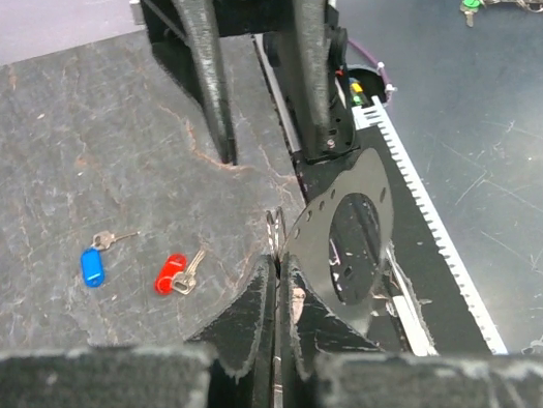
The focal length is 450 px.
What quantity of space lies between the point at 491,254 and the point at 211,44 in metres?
0.403

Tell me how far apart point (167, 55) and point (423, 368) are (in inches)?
6.59

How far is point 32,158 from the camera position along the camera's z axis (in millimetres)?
607

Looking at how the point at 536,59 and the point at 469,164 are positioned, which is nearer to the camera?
the point at 469,164

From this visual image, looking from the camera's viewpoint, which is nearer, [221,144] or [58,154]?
[221,144]

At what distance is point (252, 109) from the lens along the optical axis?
0.604m

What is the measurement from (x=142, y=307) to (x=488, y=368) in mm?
469

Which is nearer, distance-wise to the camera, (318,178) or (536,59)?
(318,178)

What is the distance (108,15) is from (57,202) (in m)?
0.365

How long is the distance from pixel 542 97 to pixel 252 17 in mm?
499

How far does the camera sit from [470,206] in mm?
475

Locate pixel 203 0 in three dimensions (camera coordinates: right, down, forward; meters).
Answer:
(-0.020, -0.060, 0.134)

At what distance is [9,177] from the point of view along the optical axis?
23.42 inches

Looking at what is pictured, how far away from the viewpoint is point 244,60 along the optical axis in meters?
0.662

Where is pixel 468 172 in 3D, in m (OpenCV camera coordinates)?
(0.223, -0.036, 0.500)

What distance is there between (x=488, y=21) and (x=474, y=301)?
0.434m

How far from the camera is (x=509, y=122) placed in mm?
529

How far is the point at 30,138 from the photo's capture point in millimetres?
630

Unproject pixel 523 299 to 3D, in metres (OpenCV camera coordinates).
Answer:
(0.239, 0.090, 0.412)

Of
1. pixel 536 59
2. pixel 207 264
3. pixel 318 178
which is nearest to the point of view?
pixel 207 264

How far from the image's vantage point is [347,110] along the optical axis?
56.7cm

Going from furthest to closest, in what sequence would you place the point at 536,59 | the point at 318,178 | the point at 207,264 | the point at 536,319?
the point at 536,59 > the point at 318,178 > the point at 207,264 > the point at 536,319

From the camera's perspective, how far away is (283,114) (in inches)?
23.20
